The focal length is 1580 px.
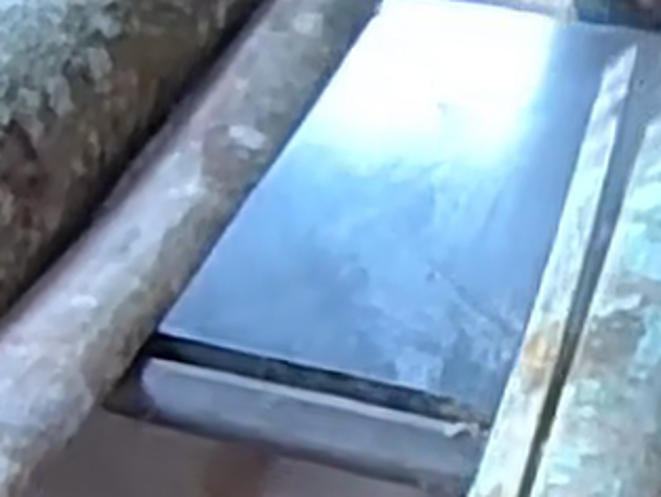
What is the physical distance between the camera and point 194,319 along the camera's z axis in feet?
3.907

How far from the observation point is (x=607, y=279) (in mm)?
1030

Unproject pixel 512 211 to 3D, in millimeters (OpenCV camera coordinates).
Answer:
(151, -31, 1347)

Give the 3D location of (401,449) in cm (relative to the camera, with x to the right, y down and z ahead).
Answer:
(4.7, 13.5, 106.3)

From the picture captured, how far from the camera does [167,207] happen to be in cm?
128.6

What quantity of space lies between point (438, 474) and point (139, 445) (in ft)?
1.014

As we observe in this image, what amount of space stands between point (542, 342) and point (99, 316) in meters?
0.328

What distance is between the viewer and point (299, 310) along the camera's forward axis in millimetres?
1202

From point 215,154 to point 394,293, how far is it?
0.239m

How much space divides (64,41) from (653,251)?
1.781 ft

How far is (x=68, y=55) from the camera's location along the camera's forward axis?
1313 mm

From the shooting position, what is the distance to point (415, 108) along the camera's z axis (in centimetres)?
156.5

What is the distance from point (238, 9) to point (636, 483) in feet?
2.868

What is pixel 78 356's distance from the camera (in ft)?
3.609

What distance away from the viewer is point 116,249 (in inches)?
47.97

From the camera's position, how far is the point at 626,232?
106.6 cm

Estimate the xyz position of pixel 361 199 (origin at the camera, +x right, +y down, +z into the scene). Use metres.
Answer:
(0.026, -0.042, 1.360)

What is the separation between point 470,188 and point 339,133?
0.511ft
